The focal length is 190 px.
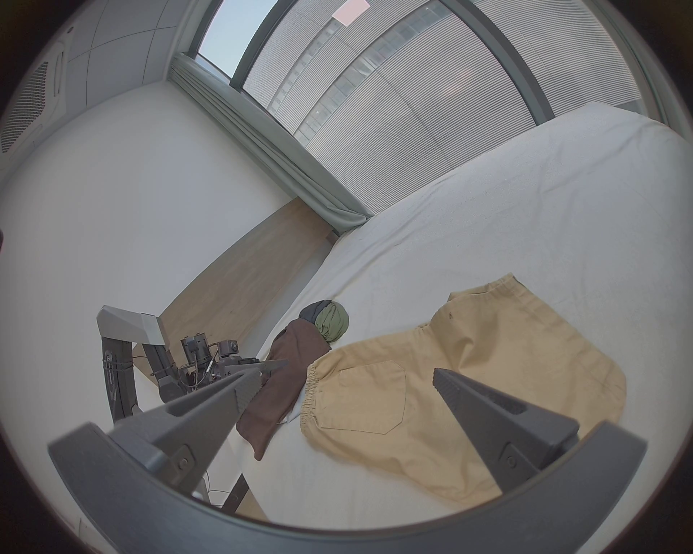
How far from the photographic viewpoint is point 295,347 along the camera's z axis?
523mm

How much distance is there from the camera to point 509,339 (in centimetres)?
19.5

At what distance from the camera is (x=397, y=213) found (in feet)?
3.10

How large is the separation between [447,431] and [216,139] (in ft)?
6.26

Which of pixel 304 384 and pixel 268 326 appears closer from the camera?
pixel 304 384

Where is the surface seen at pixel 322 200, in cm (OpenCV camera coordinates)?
(-16.1, -55.1, 127.1)

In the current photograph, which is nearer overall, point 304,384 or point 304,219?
point 304,384

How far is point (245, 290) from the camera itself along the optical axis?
94.2 centimetres

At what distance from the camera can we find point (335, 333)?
0.50 m

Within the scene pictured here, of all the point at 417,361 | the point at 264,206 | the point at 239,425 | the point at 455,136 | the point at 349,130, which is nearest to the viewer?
the point at 417,361

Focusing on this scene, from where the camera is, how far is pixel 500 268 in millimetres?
281

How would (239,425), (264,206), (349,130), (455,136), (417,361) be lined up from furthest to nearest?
(264,206) → (349,130) → (455,136) → (239,425) → (417,361)

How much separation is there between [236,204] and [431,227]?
3.811 feet

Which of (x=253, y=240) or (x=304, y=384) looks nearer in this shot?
(x=304, y=384)

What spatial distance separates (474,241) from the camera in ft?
1.25

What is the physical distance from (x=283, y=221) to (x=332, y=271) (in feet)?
1.91

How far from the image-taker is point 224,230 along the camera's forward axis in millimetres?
983

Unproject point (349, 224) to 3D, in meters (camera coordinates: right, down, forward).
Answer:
(0.029, -0.386, 1.318)

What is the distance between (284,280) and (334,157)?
90.3cm

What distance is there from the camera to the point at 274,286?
41.53 inches

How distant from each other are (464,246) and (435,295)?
0.499ft

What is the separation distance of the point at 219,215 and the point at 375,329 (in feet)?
3.72

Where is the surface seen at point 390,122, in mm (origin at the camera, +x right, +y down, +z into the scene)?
(271, -941, 911)
